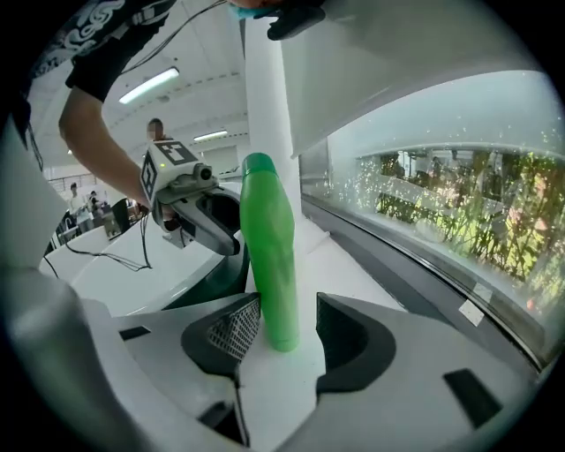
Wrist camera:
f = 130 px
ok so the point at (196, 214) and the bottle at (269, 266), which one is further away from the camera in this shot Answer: The point at (196, 214), it's more distant.
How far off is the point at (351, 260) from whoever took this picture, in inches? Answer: I'd say 12.9 in.
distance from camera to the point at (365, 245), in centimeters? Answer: About 30.7 cm from the camera.
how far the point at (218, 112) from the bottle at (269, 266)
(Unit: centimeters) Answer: Roughly 590.9 cm.
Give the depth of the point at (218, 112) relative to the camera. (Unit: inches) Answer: It's roughly 144.4 in from the lens.
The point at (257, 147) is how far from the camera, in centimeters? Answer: Somewhere near 53.1 cm.
